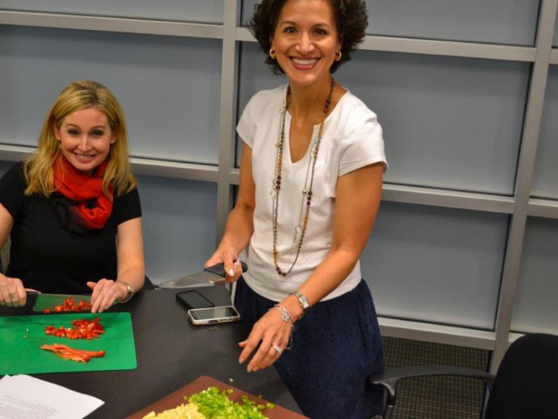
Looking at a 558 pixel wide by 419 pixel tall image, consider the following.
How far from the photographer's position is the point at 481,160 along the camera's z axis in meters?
2.91

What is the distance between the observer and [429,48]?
2.69m

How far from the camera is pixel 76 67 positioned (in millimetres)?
3101

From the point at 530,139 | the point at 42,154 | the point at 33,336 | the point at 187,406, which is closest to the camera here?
the point at 187,406

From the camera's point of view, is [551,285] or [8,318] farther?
[551,285]

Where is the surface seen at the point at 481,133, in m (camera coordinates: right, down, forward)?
(0.86, -0.32, 2.88)

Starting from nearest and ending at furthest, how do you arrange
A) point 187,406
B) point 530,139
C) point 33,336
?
point 187,406 → point 33,336 → point 530,139

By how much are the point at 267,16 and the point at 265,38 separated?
0.08 m

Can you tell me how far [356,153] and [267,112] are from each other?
0.38m

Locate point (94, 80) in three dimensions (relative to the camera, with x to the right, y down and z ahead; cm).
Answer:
(-86, -60, 313)

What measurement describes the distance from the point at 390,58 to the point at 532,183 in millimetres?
814

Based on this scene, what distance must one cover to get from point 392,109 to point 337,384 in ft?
4.59

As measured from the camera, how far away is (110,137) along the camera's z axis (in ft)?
7.68

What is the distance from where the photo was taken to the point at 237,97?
3.02 m

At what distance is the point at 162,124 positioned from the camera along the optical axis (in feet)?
10.2

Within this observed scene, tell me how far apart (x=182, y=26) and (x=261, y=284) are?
132cm

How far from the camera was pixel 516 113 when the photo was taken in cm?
285

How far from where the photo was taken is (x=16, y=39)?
3.10 meters

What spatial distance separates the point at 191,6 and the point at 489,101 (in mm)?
1352

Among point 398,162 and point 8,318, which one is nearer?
point 8,318

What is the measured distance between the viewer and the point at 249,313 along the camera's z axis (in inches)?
82.2

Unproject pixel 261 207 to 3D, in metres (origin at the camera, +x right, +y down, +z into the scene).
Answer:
(-0.05, -0.01, 2.02)

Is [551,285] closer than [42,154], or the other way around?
[42,154]
